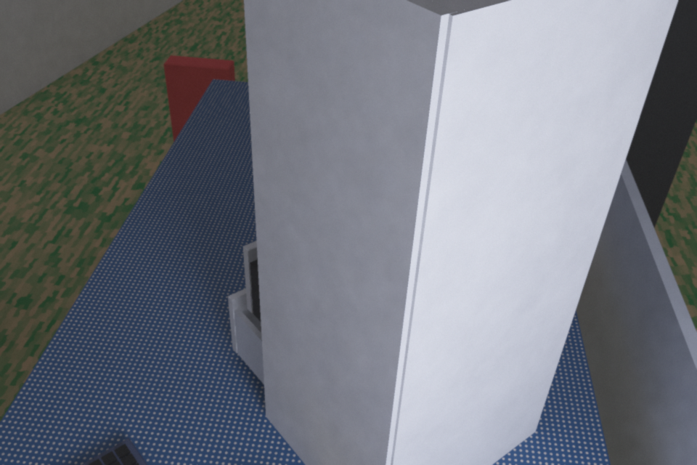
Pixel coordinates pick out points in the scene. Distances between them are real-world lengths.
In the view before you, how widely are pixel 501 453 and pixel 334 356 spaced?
353 millimetres

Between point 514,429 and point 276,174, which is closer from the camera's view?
point 276,174

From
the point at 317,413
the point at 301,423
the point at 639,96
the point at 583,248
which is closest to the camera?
the point at 639,96

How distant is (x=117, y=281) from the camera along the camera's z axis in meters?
1.232

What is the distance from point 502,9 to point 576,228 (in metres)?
0.332

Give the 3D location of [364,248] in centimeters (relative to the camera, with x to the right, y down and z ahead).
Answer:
(1.4, 1.5, 62.5)

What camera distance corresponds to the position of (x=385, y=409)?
0.703m

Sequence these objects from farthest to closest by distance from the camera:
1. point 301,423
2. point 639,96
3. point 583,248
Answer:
point 301,423, point 583,248, point 639,96

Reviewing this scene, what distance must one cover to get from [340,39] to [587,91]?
227mm

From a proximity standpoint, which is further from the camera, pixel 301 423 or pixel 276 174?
pixel 301 423

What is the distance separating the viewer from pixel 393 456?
74.2cm

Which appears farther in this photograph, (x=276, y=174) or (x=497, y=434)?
(x=497, y=434)

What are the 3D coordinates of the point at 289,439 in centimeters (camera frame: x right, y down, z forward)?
(-8.3, 29.0, 96.6)

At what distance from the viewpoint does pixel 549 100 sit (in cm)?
57.4

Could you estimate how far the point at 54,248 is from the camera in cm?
255.1

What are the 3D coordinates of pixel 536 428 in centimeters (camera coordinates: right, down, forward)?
(27.4, 28.5, 100.3)

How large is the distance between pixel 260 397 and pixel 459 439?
337 millimetres

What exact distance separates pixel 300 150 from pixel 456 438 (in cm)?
40.9

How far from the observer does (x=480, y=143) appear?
0.542 metres

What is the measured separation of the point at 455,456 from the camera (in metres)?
0.857

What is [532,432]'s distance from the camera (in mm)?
1003

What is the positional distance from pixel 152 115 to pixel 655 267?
281.3 centimetres

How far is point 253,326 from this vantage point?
100.5cm
